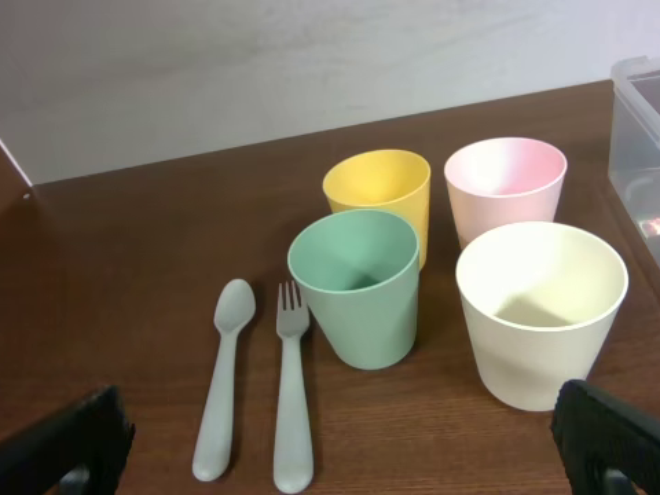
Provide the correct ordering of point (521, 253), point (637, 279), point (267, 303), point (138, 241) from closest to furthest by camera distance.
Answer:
point (521, 253)
point (637, 279)
point (267, 303)
point (138, 241)

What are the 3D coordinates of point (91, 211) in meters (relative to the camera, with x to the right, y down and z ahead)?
(-0.309, -0.047, 0.588)

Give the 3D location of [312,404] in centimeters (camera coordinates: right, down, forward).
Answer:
(-1.1, 10.0, 28.3)

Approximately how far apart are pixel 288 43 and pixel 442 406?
1.556 ft

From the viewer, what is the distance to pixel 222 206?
517mm

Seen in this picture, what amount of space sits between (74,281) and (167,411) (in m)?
0.231

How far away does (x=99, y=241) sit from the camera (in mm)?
518

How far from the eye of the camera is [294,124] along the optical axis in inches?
24.42

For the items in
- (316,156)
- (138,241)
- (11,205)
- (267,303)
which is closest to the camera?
(267,303)

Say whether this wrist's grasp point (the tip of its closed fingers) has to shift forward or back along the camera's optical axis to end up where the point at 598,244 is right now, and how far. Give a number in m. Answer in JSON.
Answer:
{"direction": "forward", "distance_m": 0.120}

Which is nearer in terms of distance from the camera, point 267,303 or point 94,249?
point 267,303

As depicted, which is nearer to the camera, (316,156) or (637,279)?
(637,279)

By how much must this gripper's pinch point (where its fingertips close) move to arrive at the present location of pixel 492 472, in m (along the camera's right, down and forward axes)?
(0.081, 0.082, 0.130)

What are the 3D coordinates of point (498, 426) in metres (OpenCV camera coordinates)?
(0.094, 0.100, 0.243)

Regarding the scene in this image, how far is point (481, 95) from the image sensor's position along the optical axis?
1.891 ft

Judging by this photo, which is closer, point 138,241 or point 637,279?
point 637,279

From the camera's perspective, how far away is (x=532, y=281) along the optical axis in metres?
0.254

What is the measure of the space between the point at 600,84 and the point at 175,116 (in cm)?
56.1

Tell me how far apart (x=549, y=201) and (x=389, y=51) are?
1.182 feet

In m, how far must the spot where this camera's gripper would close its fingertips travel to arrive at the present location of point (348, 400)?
0.194

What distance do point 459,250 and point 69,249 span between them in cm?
43.5

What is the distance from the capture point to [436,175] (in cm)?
46.4

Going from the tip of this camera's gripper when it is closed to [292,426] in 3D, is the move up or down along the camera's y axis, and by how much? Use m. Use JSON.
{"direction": "down", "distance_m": 0.072}

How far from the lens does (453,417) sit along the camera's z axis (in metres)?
0.254

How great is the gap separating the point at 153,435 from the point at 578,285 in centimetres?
27.6

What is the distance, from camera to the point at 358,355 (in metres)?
0.282

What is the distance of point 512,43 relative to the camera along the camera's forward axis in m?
0.537
